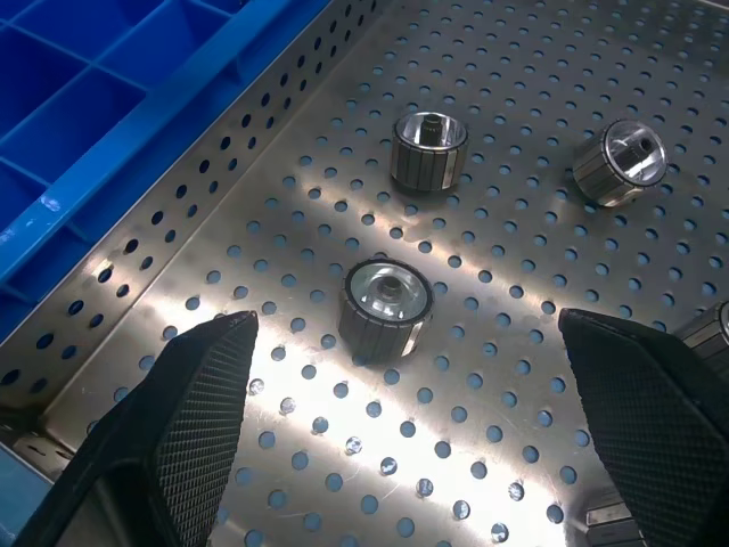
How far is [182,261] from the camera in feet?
0.725

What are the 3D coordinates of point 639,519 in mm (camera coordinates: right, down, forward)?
(46, 40, 73)

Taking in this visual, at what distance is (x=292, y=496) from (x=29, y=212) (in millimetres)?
144

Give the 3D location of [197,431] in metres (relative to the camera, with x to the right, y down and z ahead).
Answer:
(-0.025, 0.024, 0.069)

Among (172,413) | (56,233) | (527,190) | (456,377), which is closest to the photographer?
(172,413)

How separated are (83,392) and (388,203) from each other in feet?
0.556

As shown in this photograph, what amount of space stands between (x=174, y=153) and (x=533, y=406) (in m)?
0.194

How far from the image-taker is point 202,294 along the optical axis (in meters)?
0.214

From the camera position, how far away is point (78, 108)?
21.3 cm

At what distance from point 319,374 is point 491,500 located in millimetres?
87

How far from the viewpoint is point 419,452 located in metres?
0.187

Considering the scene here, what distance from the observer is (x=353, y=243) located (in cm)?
23.3

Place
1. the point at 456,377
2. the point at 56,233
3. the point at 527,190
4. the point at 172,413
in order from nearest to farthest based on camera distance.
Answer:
the point at 172,413, the point at 56,233, the point at 456,377, the point at 527,190

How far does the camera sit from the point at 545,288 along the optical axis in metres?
0.224

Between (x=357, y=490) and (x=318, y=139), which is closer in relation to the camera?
(x=357, y=490)

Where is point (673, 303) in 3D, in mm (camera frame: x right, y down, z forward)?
(159, 16, 224)

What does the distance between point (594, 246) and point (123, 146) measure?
22.7 centimetres

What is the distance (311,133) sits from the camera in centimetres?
26.1

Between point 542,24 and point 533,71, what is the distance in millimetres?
47

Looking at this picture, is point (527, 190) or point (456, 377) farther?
point (527, 190)

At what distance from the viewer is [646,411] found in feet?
0.235

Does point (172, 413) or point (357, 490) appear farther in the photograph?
point (357, 490)

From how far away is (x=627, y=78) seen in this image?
0.967 feet
